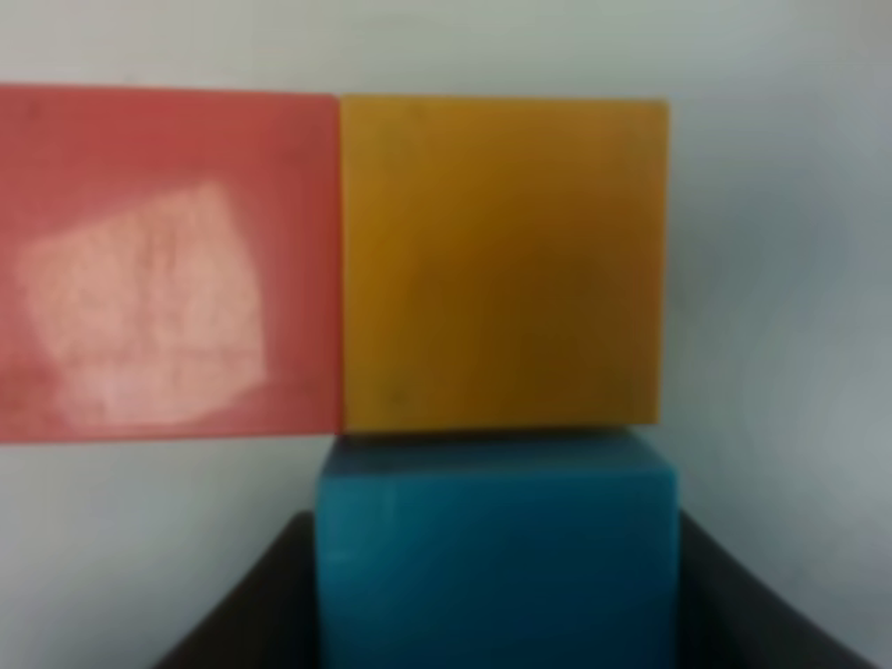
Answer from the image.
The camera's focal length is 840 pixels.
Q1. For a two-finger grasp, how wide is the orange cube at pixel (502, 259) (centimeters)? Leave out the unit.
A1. 3.8

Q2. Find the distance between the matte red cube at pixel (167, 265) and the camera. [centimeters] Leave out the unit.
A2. 9.7

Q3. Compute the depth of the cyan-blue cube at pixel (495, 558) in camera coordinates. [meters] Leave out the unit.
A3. 0.100

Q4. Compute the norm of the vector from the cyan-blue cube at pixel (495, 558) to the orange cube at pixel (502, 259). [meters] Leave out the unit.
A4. 0.036

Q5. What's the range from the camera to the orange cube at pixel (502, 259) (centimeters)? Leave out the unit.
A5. 9.8

